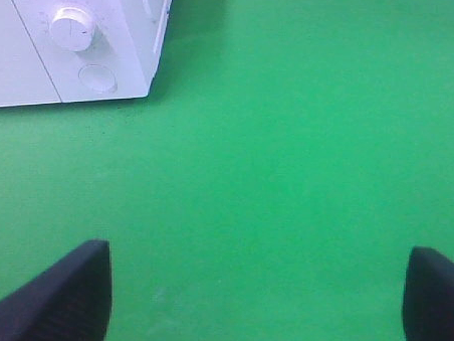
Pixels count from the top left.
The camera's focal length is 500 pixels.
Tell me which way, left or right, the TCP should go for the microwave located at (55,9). Left.
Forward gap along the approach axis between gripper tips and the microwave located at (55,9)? 37.0 centimeters.
